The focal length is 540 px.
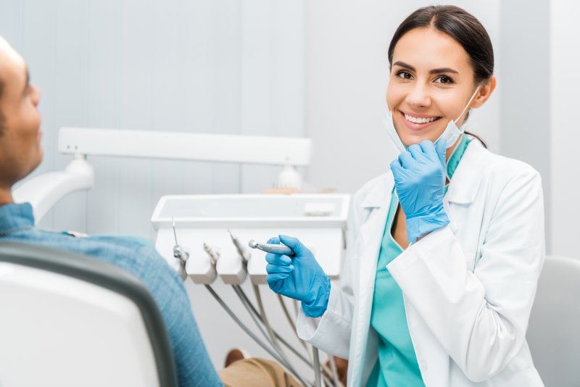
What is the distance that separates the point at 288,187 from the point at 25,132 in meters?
1.01

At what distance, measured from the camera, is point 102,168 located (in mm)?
1806

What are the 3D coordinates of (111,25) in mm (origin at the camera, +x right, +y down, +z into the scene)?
(-598, -564, 1799)

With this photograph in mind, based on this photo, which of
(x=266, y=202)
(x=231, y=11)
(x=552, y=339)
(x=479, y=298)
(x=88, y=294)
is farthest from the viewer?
(x=231, y=11)

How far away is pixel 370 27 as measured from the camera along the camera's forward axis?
1956mm

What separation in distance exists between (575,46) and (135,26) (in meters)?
1.46

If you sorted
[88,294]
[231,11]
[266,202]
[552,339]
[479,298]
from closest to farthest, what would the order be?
[88,294], [479,298], [552,339], [266,202], [231,11]

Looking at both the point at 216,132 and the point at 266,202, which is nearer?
the point at 266,202

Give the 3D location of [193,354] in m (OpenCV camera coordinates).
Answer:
(-0.10, 0.17, 0.57)

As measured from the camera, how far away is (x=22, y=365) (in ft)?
1.60

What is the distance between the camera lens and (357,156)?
1961 mm

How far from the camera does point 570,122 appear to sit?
70.0 inches

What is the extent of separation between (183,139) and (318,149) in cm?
59

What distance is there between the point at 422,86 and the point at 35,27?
1.37 meters

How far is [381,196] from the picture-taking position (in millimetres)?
1205

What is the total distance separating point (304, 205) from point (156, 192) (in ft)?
2.37

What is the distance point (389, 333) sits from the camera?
3.45 feet

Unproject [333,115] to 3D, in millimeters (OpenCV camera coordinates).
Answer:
(157, -283, 1953)

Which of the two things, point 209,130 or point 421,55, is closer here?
point 421,55

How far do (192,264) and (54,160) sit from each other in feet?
2.87

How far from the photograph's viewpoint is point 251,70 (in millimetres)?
1797

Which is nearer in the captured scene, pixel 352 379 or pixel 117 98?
pixel 352 379

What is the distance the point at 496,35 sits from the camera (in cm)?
205
